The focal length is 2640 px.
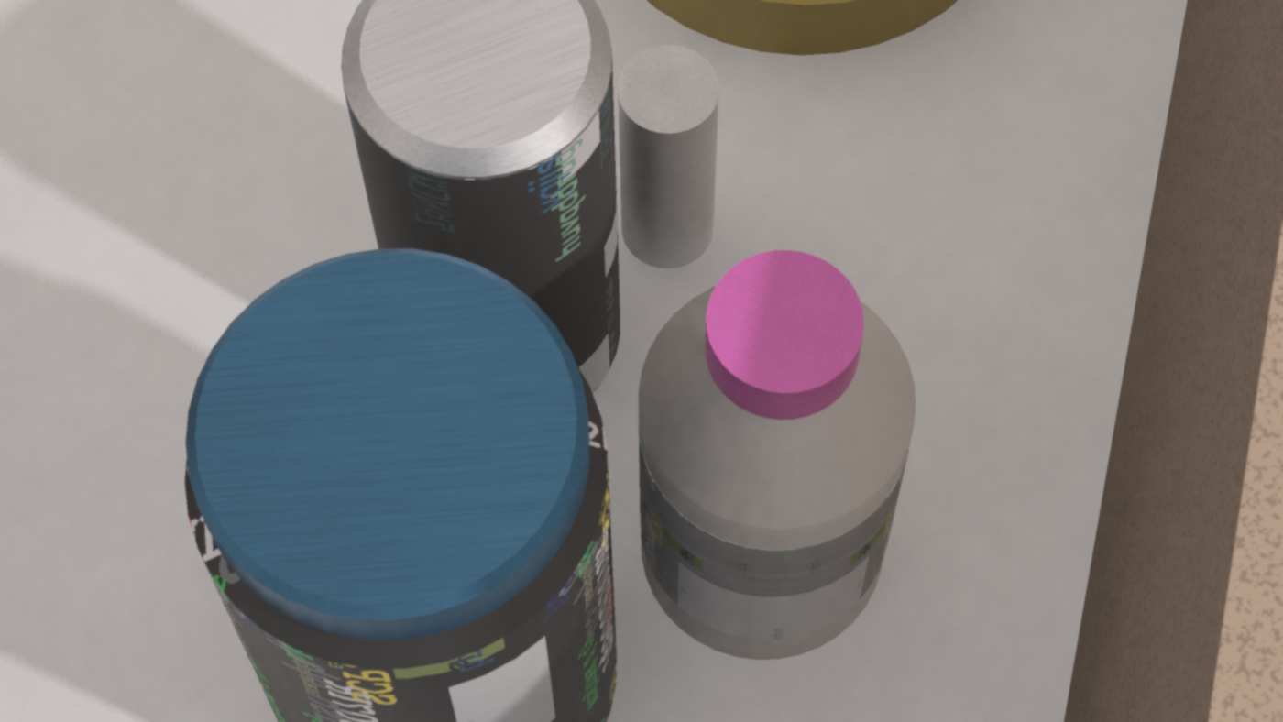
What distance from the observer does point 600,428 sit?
1.595 feet

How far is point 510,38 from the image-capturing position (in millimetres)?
513

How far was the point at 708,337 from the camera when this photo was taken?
499 mm

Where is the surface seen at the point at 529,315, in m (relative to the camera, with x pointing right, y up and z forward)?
(-0.020, 0.008, 0.474)

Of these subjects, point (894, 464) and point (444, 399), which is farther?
point (894, 464)

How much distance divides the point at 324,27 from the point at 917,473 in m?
0.190

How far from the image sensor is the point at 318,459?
1.519ft

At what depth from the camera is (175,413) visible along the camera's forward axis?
627mm

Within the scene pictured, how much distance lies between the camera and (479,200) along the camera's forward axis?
514 millimetres

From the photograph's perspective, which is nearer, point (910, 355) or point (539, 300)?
point (539, 300)

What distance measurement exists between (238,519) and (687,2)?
0.806 ft

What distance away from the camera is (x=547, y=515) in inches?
18.05

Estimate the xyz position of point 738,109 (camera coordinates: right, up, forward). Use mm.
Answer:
(24, 63, 660)

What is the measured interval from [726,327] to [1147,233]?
0.181 meters

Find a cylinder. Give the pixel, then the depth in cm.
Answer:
(667, 154), 58.9 cm

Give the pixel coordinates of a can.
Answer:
[496,148]

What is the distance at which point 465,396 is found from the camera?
468 mm

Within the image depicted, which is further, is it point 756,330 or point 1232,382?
point 756,330

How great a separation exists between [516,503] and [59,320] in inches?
8.53
